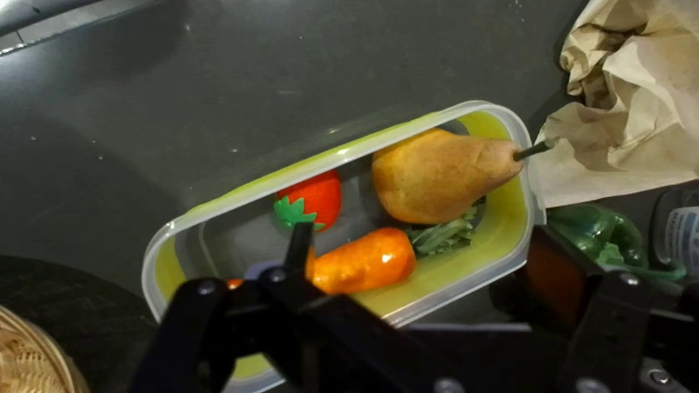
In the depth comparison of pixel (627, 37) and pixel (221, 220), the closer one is pixel (221, 220).
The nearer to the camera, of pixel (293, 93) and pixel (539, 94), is pixel (293, 93).
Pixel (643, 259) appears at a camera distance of 0.280 meters.
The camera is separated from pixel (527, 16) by 0.304 meters.
